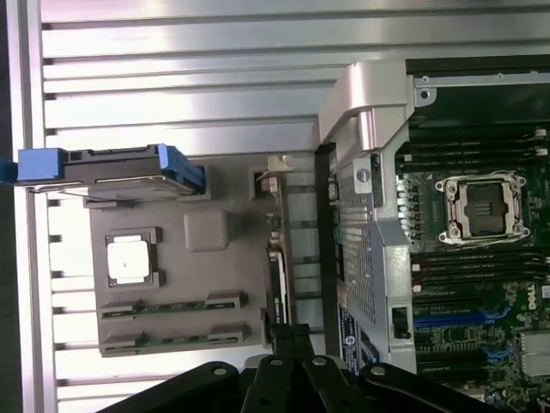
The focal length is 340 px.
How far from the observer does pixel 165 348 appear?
366 mm

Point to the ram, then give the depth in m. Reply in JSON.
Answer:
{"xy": [167, 307], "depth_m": 0.359}

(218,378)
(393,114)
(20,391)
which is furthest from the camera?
(20,391)

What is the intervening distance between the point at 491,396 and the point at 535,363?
5.8 cm

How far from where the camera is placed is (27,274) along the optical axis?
0.372 metres

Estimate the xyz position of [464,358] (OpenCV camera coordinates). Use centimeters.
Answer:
(20.7, 16.1, 36.4)

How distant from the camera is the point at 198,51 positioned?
385 millimetres

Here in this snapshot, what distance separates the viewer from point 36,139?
0.375 m

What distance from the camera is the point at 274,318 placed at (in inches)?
11.78

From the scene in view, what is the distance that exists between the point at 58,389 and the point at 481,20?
642mm

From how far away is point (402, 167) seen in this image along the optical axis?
365mm

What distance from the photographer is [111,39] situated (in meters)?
0.383

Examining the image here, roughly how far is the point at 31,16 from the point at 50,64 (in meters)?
0.059

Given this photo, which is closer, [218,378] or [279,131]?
[218,378]

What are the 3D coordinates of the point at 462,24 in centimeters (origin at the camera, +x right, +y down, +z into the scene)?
(22.1, -21.8, 39.2)

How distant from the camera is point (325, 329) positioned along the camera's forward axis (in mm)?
367
